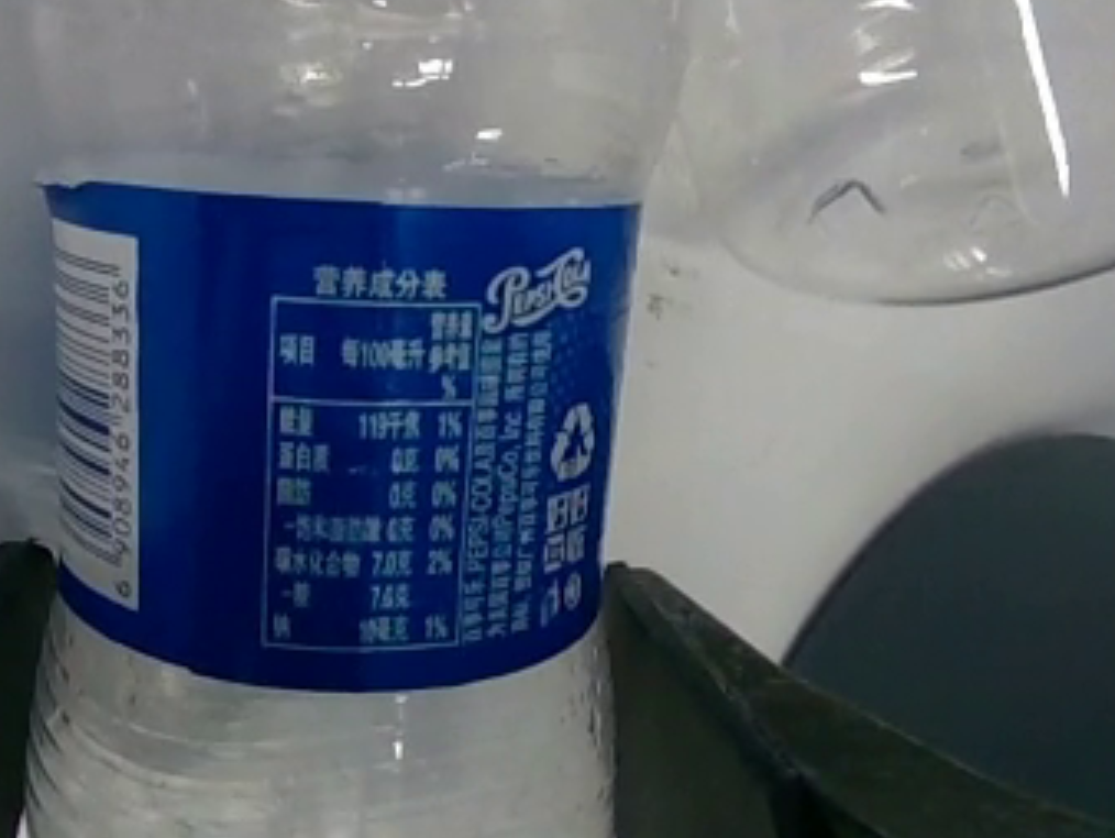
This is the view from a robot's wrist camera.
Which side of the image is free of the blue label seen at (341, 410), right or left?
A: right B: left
A
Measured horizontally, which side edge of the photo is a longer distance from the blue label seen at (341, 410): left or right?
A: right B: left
A
